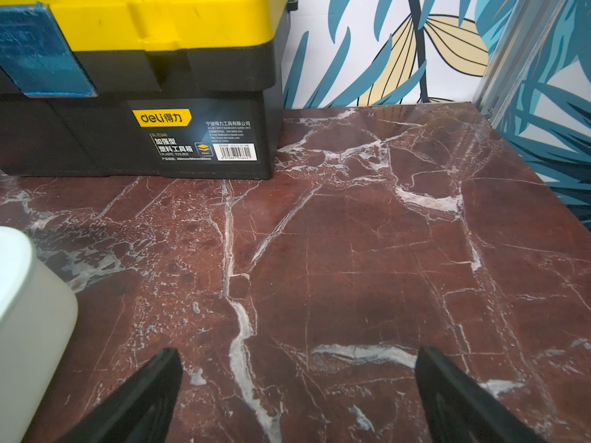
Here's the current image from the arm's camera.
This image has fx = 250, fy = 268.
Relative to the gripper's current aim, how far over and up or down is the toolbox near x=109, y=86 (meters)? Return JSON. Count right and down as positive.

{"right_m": -0.153, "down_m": -0.087}

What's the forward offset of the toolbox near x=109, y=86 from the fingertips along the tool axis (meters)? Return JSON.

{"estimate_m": 0.160}

